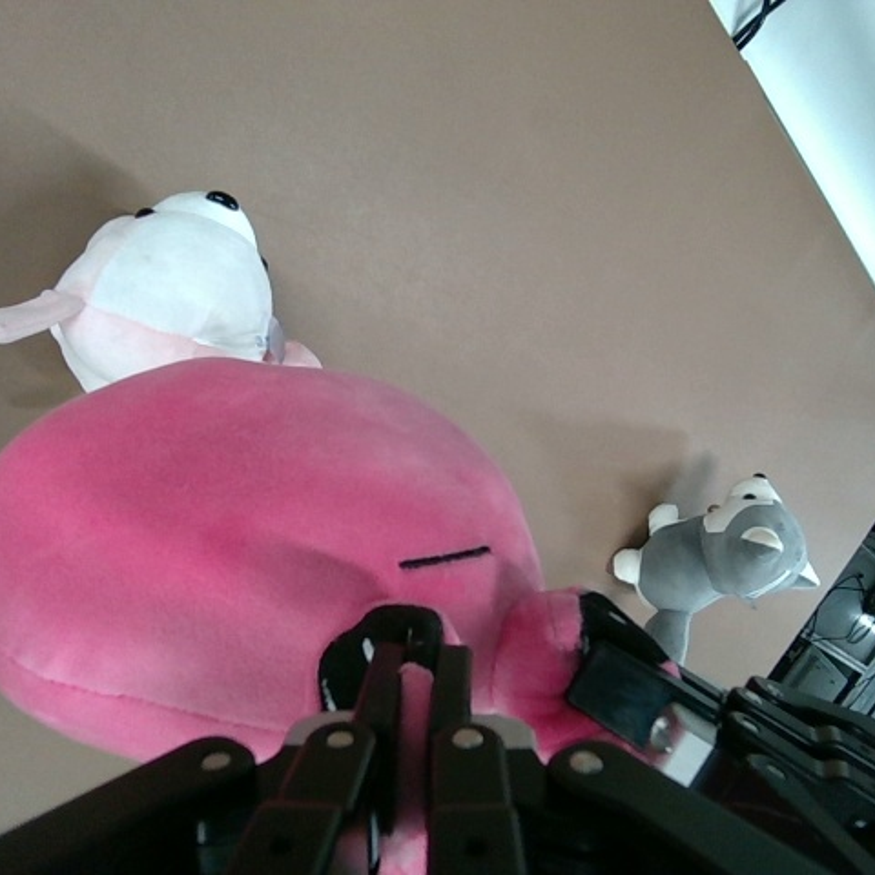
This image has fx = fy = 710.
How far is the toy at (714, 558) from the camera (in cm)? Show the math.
True span ≈ 18.6 cm
Edges: (643, 599), (792, 515)
Span in the image = √((792 - 643)² + (599 - 515)²) = 171 px
Depth = focal length · true span / span in the image = 710 · 18.6 / 171 = 77.2 cm
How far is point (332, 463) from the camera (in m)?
0.205
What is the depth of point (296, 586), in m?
0.187
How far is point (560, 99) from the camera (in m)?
0.577
